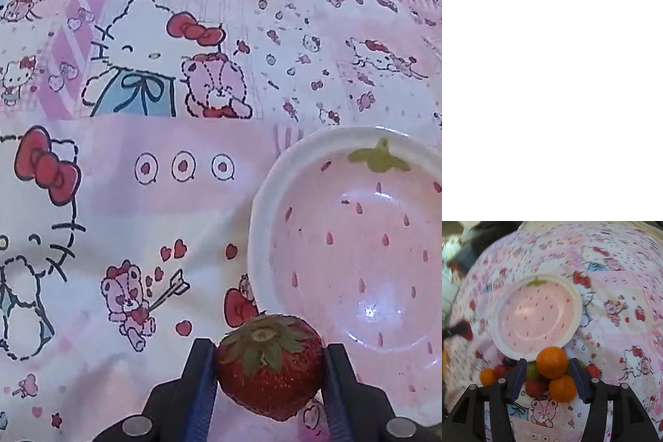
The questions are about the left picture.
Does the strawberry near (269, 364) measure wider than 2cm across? Yes.
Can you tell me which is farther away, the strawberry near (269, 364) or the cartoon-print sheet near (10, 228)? The cartoon-print sheet.
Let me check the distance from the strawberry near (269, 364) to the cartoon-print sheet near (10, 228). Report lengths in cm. About 16cm.
